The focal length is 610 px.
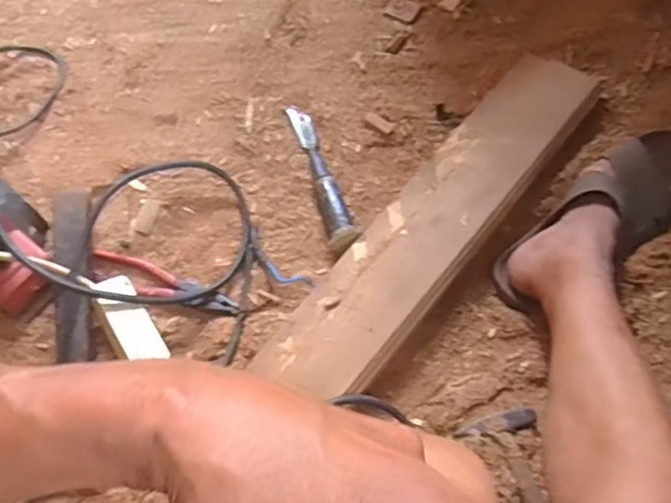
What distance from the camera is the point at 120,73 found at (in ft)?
2.956

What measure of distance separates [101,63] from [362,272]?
0.528 m

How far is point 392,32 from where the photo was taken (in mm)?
940

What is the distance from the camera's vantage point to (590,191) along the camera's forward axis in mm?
703

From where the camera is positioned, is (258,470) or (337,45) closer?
(258,470)

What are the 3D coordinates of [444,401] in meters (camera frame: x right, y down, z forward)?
(0.122, 0.169, 0.690)

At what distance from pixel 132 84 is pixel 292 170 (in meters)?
0.284

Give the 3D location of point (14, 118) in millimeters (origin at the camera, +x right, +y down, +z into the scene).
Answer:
(-459, -190, 864)

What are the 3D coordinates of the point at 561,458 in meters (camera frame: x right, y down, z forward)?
(0.187, 0.173, 0.510)

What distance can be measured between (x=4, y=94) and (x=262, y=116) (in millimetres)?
385

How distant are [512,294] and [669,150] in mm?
252

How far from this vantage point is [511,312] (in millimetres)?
738

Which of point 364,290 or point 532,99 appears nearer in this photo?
point 364,290

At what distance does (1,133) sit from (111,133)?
156mm

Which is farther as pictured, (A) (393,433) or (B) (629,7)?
(B) (629,7)

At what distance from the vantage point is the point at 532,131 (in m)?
0.780

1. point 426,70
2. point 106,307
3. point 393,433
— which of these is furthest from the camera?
point 426,70

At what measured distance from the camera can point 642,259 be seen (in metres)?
0.735

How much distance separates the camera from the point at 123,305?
2.204 feet

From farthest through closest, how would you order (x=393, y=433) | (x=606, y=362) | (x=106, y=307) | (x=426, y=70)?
(x=426, y=70) > (x=106, y=307) > (x=606, y=362) > (x=393, y=433)

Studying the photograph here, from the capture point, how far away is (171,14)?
3.152 ft

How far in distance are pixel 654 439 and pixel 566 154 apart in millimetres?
440

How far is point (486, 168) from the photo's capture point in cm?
75.6
